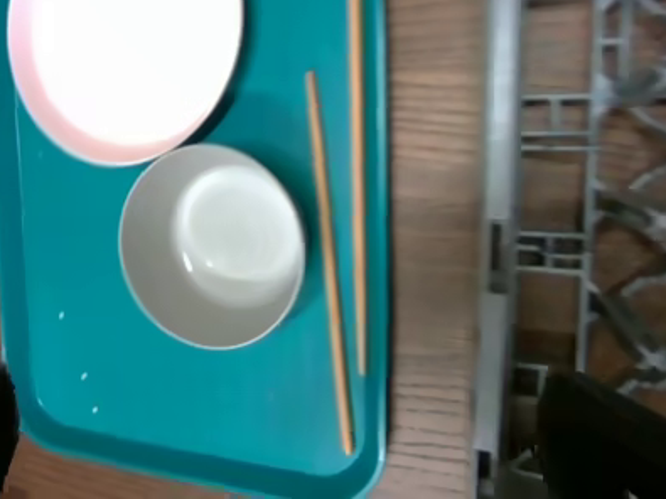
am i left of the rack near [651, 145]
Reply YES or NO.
YES

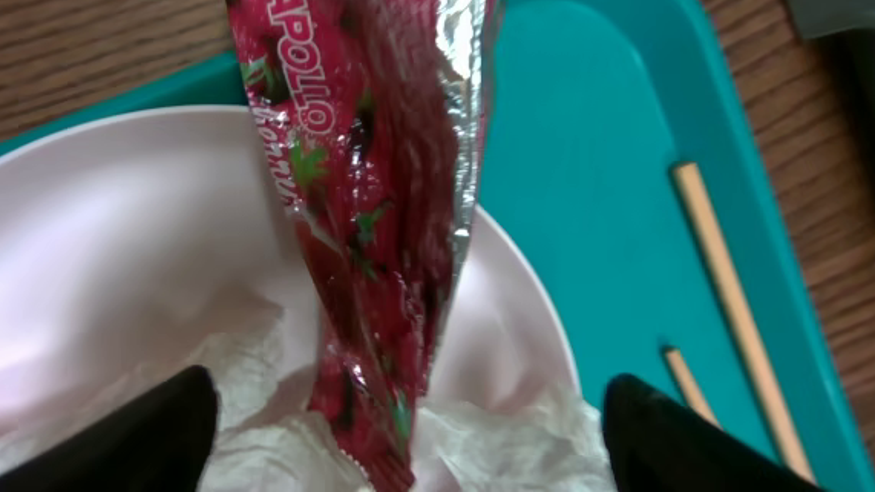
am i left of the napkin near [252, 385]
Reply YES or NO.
NO

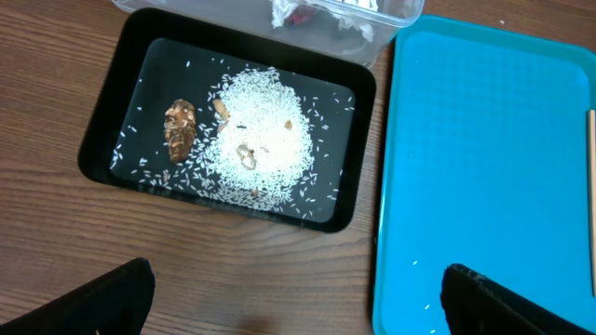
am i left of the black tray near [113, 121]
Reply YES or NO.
NO

